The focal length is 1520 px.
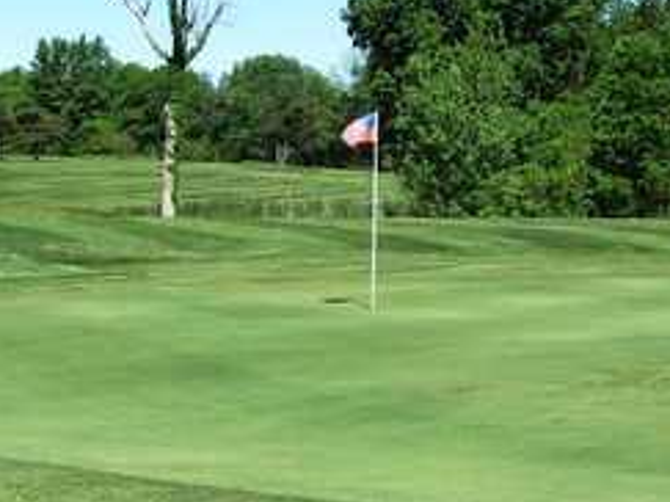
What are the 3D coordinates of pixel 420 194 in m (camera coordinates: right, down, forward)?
(4.14, -2.77, 74.77)

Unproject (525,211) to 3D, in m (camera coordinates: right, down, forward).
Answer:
(9.15, -1.95, 74.37)

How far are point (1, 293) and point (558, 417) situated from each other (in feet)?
45.8

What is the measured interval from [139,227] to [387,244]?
22.5ft

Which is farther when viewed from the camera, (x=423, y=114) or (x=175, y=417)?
(x=423, y=114)

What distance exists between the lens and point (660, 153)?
250 ft

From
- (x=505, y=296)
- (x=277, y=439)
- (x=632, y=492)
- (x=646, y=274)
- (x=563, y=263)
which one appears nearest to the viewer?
(x=632, y=492)

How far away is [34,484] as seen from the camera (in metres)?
10.3

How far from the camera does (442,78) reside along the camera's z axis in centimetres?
7354

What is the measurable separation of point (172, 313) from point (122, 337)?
105 inches

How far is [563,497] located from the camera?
33.6 feet

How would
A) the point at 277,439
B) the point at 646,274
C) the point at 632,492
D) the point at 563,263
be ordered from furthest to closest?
the point at 563,263, the point at 646,274, the point at 277,439, the point at 632,492

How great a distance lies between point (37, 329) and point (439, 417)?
7.30 m

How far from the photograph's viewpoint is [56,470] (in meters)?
10.8

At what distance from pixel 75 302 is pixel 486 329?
6551 millimetres

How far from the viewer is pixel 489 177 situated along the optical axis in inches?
2871

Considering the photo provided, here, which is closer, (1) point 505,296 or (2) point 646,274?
(1) point 505,296

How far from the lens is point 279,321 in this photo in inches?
799

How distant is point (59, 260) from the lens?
35.6 meters

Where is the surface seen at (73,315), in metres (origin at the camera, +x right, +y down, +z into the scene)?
(-3.57, 0.89, 20.49)

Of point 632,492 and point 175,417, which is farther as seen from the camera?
point 175,417

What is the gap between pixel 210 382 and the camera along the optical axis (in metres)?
15.1

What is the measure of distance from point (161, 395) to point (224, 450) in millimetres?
2639
